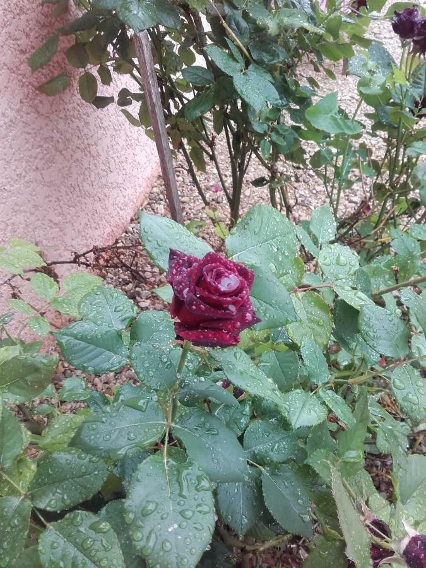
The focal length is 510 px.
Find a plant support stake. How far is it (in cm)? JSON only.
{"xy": [158, 122], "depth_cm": 92.5}
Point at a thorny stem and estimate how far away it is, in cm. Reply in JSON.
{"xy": [173, 394], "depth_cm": 43.9}
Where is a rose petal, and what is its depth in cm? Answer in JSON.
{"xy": [206, 337], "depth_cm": 35.9}
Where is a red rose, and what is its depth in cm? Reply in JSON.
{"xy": [210, 298], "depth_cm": 35.6}
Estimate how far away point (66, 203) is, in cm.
114.3
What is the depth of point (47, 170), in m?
1.051
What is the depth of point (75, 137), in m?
1.122
